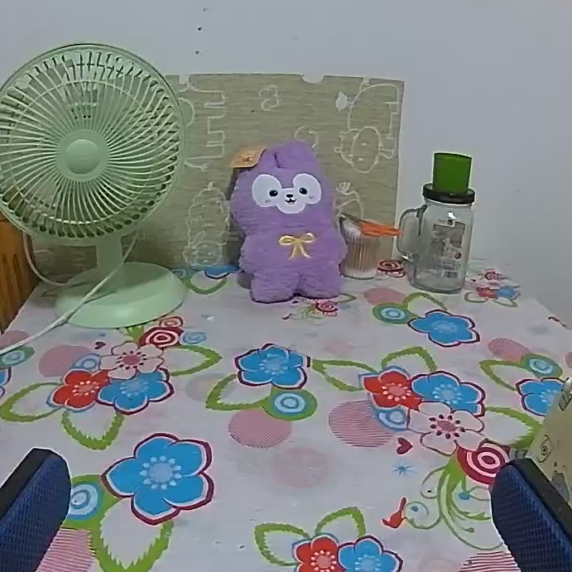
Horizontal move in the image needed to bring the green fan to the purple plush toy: right.
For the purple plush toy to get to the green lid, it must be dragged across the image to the right.
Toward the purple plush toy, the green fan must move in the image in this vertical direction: down.
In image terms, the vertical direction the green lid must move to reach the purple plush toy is down.
